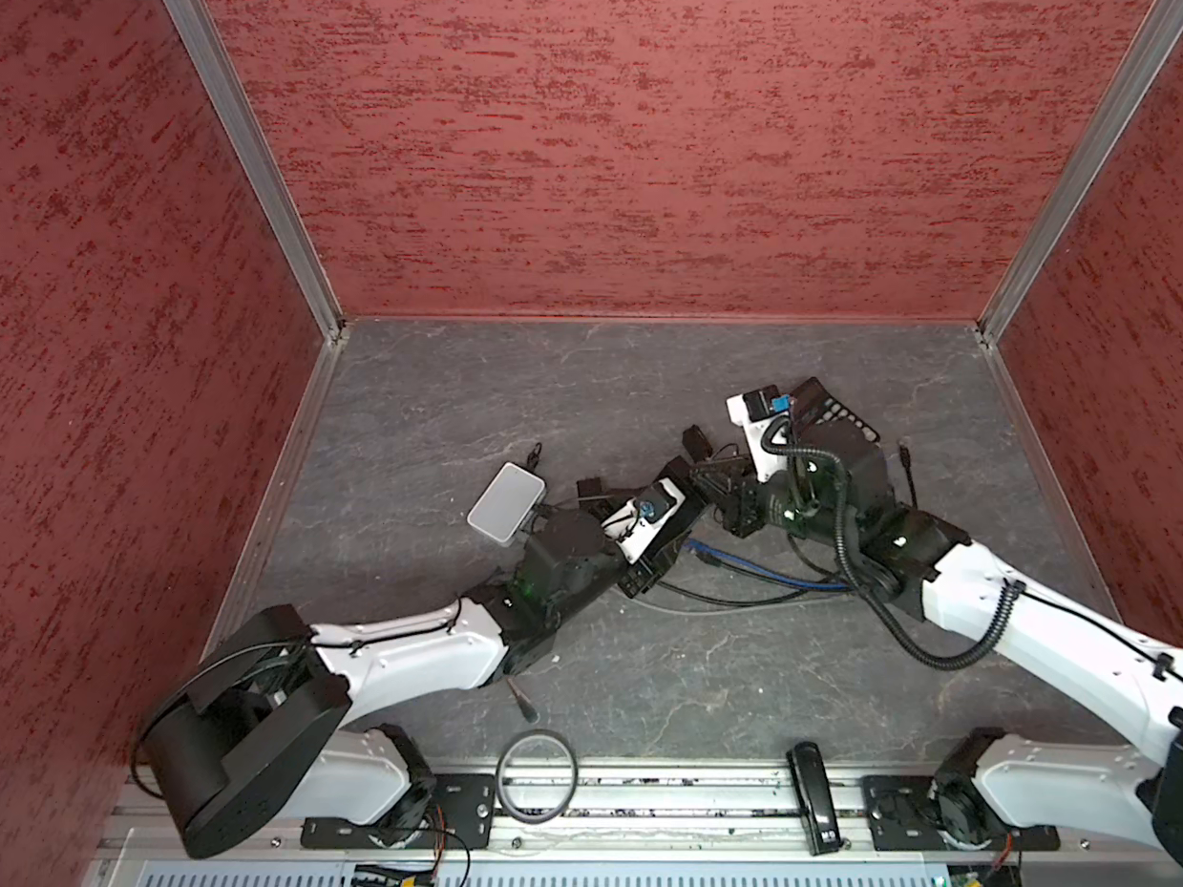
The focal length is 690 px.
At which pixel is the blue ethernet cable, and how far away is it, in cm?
(735, 560), 94.7 cm
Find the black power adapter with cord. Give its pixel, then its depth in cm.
(552, 511), 98.5 cm
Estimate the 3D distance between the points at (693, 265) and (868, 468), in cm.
64.8
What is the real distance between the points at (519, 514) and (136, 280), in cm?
53.4
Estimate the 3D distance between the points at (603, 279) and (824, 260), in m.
0.38
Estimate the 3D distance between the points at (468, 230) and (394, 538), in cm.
49.5
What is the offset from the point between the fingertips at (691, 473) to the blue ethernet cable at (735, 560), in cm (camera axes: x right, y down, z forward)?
7.4, 14.0, 16.2
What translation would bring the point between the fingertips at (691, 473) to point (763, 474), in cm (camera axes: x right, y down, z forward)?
6.4, -1.1, -9.4
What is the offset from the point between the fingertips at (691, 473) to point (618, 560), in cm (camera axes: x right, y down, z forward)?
-8.2, 8.5, -6.0
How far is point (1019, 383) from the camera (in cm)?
121.6
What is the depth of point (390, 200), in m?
1.08
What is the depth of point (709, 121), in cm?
97.0
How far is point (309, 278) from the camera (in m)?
1.18
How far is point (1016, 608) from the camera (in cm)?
51.5
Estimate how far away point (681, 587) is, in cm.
92.4
